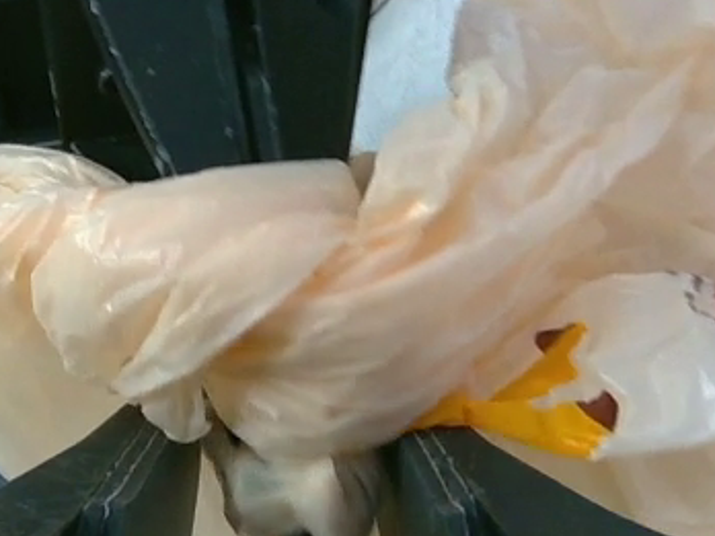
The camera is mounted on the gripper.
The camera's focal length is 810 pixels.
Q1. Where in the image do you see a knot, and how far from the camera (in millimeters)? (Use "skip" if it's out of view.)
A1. <249, 261>, 99mm

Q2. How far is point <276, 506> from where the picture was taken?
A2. 110mm.

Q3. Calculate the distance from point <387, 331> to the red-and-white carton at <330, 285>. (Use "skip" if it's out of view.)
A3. skip

